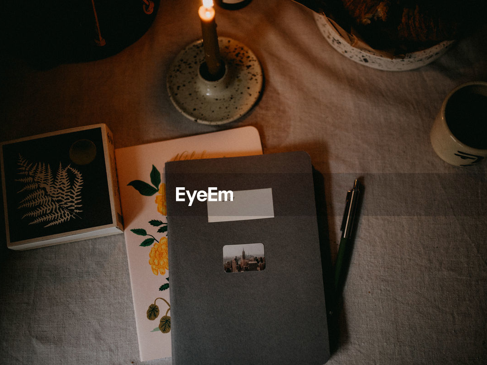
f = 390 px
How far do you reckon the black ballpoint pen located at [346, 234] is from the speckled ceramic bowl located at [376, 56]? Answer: 6.9 inches
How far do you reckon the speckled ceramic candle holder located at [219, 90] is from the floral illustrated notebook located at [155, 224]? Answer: 5.8 inches
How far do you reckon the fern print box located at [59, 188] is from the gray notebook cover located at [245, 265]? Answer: 7.4 inches
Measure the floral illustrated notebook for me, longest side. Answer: 8.9 inches
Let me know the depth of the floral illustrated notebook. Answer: 15.1 inches
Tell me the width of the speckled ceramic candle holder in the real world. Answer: 3.8 inches
